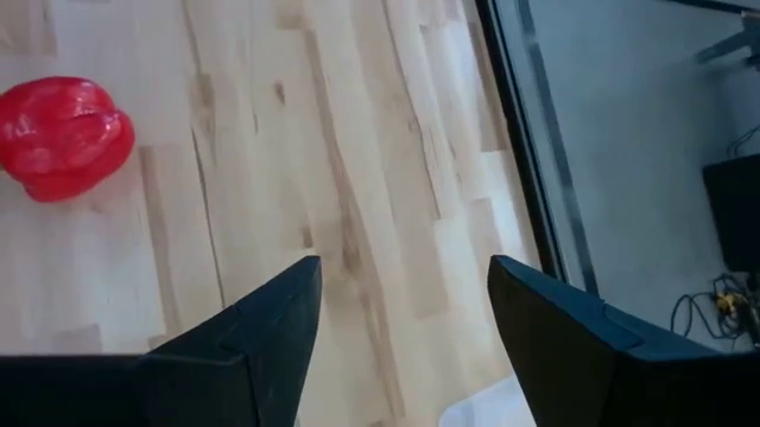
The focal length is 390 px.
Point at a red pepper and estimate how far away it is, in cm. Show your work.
Position in the image: (67, 132)
Edge pixels: (67, 77), (67, 198)
Size in pixels = 198 - 77 = 121 px
True size ≈ 8.1 cm
Distance = focal length × true size / size in pixels = 390 × 8.1 / 121 = 26.1 cm
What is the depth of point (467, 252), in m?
0.436
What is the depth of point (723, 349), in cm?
201.6
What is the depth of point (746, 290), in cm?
214.1
